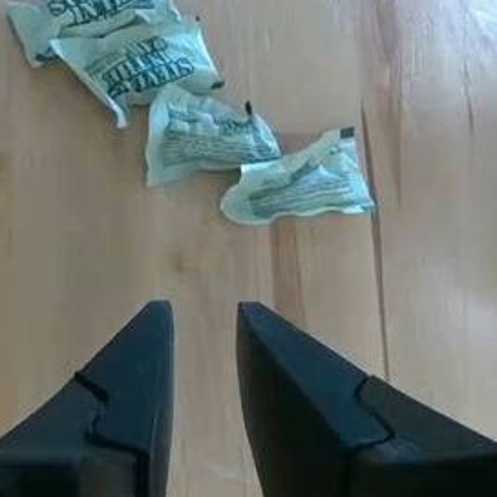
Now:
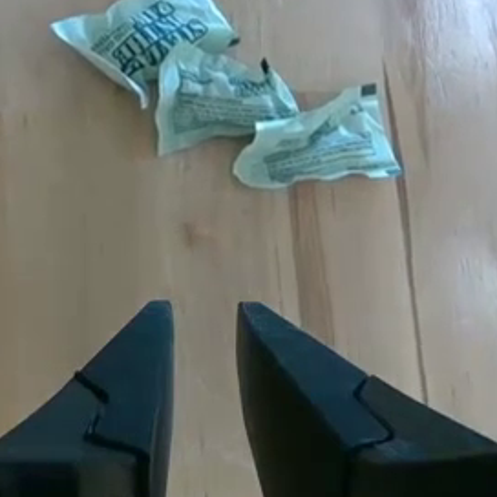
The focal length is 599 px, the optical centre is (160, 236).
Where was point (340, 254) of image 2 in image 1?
[316, 283]
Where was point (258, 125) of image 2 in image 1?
[243, 166]
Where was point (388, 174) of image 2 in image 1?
[363, 210]
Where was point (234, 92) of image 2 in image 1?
[218, 131]
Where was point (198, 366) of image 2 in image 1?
[183, 383]
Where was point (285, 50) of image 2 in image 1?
[269, 92]
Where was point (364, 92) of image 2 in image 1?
[343, 135]
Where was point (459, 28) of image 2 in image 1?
[434, 73]
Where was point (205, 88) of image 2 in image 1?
[192, 127]
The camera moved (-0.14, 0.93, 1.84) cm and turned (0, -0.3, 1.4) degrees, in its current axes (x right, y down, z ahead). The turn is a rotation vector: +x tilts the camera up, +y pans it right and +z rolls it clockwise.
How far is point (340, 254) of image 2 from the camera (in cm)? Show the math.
Match in image 1: (316, 283)
Lens distortion: small
With the camera's turn undone = (316, 283) rotated by (0, 0.3, -1.4) degrees = (320, 279)
Parallax in y = 279 - 254 = 25 px
Pixels from centre = 279 - 236 = 43 px
Depth = (focal length * move down - pixels from centre * move ahead) / parallax = (599 * 0.93 - 43 * 1.84) / 25 = (557.07 - 79.12) / 25 = 477.95 / 25 = 19.1 cm
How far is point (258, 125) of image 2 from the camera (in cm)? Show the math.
Match in image 1: (243, 166)
Lens distortion: small
With the camera's turn undone = (243, 166) rotated by (0, 0.3, -1.4) degrees = (244, 164)
Parallax in y = 164 - 125 = 39 px
Pixels from centre = 164 - 236 = -72 px
Depth = (focal length * move down - pixels from centre * move ahead) / parallax = (599 * 0.93 - (-72) * 1.84) / 39 = (557.07 - (-132.48)) / 39 = 689.55 / 39 = 17.7 cm
